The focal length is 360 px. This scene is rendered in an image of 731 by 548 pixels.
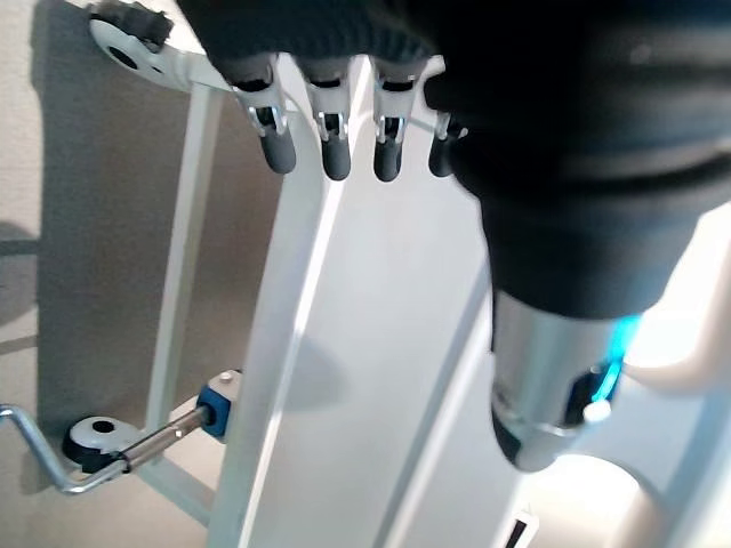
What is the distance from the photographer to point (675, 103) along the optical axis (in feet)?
0.14

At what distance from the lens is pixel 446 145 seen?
0.16 m

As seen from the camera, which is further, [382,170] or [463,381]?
[463,381]

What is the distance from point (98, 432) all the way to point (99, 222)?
34.5 cm

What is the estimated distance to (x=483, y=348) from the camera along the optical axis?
23.4cm

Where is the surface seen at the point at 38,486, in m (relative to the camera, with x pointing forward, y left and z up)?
(0.578, 0.544, -0.310)

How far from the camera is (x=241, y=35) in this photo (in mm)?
76

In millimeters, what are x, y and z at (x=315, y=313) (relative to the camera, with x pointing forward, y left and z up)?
(270, 43, -13)

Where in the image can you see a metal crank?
[47, 457]

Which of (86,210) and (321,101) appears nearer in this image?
(321,101)

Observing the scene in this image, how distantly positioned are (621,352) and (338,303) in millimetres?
207

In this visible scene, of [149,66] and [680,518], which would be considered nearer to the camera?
[680,518]

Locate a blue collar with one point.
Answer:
(218, 402)

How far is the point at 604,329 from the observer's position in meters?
0.06

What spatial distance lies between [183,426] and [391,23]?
41.1 cm

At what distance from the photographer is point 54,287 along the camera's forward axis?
50.4 cm

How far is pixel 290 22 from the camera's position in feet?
0.23

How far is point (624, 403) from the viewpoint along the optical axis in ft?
0.70

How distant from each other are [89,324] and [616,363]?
2.259 ft
